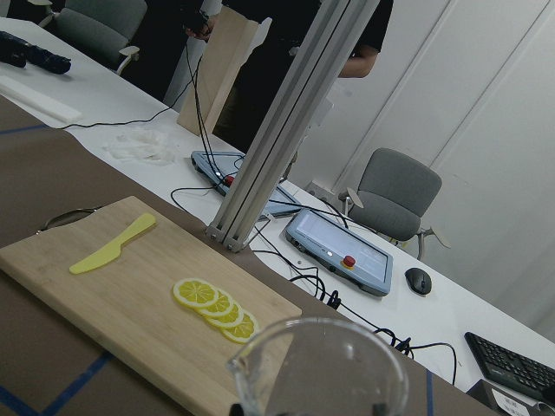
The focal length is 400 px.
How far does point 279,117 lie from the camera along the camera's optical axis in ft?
1.886

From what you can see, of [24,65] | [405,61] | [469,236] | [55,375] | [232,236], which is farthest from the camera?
[469,236]

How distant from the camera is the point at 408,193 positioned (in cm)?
213.3

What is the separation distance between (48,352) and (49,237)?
0.155 m

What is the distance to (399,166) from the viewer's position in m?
2.065

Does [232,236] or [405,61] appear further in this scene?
[405,61]

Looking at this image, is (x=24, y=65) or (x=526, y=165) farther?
(x=526, y=165)

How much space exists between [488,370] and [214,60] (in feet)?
3.663

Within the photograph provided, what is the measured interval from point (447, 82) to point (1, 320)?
233.3 centimetres

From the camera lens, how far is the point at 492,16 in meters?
2.064

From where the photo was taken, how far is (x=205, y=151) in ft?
3.840

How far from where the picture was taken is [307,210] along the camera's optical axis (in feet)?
3.790

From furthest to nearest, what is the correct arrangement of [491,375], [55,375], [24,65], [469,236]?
[469,236], [24,65], [491,375], [55,375]

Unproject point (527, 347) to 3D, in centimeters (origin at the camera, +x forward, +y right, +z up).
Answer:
(115.9, 72.3, -40.8)

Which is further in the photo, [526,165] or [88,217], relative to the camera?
[526,165]

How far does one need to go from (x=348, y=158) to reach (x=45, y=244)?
2.190 meters

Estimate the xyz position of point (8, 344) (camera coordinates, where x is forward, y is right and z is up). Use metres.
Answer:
(0.379, -0.257, -0.131)

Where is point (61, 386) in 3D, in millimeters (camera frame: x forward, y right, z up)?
(372, -202, -167)

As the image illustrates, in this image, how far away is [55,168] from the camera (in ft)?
2.106

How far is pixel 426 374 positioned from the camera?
0.648 meters

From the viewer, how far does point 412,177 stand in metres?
2.092

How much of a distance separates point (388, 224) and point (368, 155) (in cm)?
55.3

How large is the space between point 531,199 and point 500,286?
1.906ft
